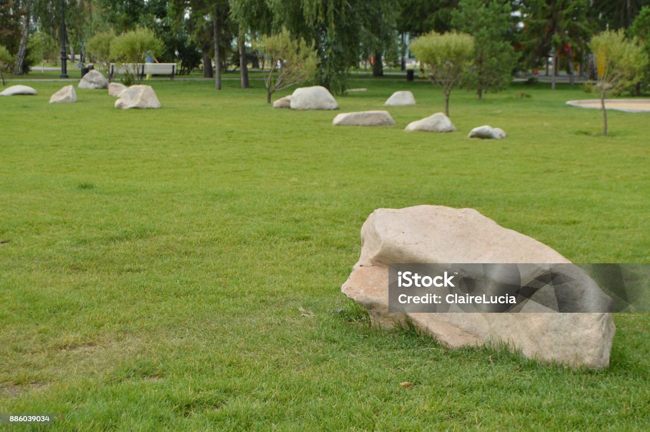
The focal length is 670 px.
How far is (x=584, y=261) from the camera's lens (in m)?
6.41

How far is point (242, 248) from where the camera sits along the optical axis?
6793 millimetres

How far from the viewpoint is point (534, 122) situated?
65.6ft

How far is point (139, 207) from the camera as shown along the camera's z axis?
8.33m

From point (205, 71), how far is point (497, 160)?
33.3m

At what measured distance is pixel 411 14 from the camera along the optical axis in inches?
1625

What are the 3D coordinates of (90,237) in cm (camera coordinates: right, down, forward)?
(-244, 22, 696)

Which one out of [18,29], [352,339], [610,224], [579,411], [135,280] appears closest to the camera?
[579,411]

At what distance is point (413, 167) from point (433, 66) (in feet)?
32.3

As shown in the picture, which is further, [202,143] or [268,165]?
[202,143]

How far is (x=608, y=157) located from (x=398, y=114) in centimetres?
922

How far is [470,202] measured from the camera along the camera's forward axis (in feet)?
29.6

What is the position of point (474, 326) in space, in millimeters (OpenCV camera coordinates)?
(950, 702, 4258)

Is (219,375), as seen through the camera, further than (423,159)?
No

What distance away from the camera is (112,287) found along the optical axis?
5531 millimetres

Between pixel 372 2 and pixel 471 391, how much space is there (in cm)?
2706

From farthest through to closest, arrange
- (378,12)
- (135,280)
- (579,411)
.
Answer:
(378,12) > (135,280) > (579,411)

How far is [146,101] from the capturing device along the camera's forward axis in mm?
21828

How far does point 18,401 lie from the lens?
3506 millimetres

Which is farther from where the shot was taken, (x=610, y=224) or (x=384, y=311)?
(x=610, y=224)

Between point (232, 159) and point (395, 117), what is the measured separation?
9.29 meters

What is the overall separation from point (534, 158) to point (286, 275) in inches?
345

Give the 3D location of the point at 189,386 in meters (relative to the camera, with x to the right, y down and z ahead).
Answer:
(-0.75, 0.94, 3.72)
